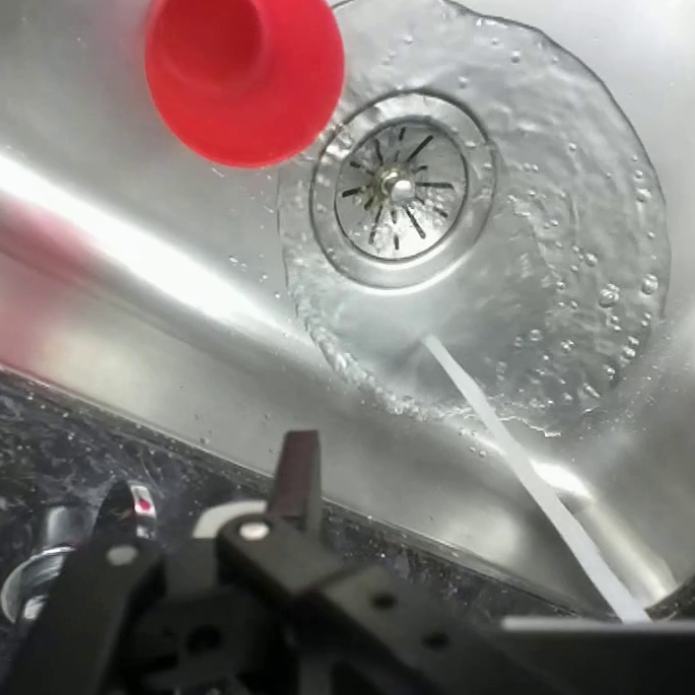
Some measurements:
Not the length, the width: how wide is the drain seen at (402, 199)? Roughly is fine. 0.11 metres.
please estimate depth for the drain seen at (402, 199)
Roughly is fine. 0.42 metres.
